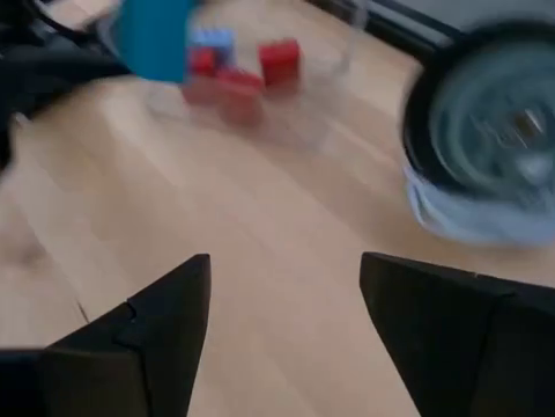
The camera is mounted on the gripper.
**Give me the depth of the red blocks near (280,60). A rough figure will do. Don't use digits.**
sixteen inches

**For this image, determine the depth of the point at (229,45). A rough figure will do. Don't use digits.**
seventeen inches

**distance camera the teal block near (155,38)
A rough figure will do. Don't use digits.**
five inches

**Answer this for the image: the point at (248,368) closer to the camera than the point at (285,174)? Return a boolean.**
true

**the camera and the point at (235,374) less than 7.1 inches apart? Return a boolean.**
false

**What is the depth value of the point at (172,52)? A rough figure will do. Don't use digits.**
five inches

